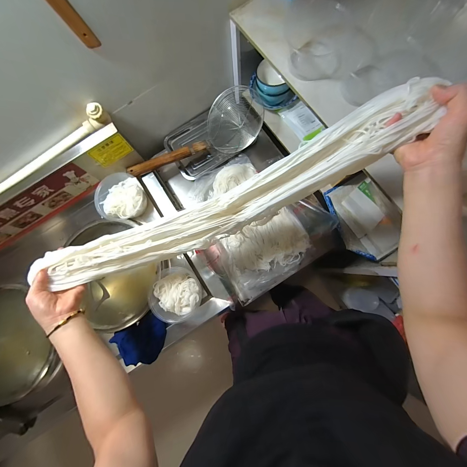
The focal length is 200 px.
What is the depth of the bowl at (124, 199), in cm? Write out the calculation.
Endpoints: (94, 199), (147, 199)
Actual size ≈ 16.2 cm
Apparent size = 147 - 94 = 53 px
Distance from the camera = focal length * actual size / apparent size = 200 * 16.2 / 53 = 61.1 cm
